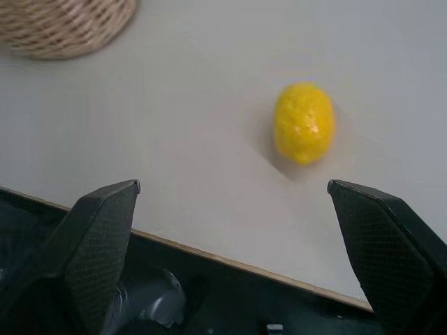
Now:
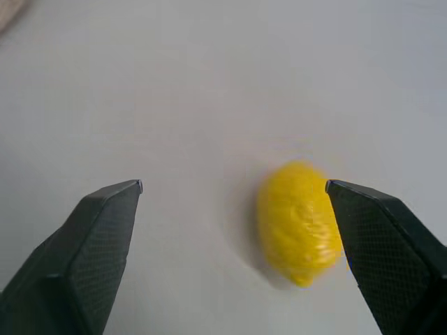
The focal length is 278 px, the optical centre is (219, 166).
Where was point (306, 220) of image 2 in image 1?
[298, 108]
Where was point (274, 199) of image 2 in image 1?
[278, 101]
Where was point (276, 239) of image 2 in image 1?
[278, 124]
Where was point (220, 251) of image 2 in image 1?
[246, 152]
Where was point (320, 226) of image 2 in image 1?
[308, 110]
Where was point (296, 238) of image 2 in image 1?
[290, 120]
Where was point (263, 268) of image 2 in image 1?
[278, 163]
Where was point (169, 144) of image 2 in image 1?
[216, 88]
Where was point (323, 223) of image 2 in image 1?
[312, 111]
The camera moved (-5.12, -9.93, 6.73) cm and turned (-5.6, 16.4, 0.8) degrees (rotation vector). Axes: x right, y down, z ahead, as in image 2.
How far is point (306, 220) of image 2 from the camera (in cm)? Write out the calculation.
Match in image 1: (298, 108)
Lens distortion: small
Without the rotation = (298, 108) rotated by (5.6, -16.4, -0.8) degrees = (216, 81)
Disparity in y = 81 - 220 = -139 px
Pixels from centre = 81 - 166 = -85 px
Depth = (focal length · move down - pixels from centre · move ahead) / disparity = (278 · (-9.93) - (-85) · 6.73) / (-139) = (-2760.54 - (-572.05)) / (-139) = -2188.49 / (-139) = 15.7 cm
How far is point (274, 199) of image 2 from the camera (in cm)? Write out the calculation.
Match in image 1: (278, 101)
Lens distortion: small
Without the rotation = (278, 101) rotated by (5.6, -16.4, -0.8) degrees = (197, 73)
Disparity in y = 73 - 199 = -126 px
Pixels from centre = 73 - 166 = -93 px
Depth = (focal length · move down - pixels from centre · move ahead) / disparity = (278 · (-9.93) - (-93) · 6.73) / (-126) = (-2760.54 - (-625.89)) / (-126) = -2134.65 / (-126) = 16.9 cm
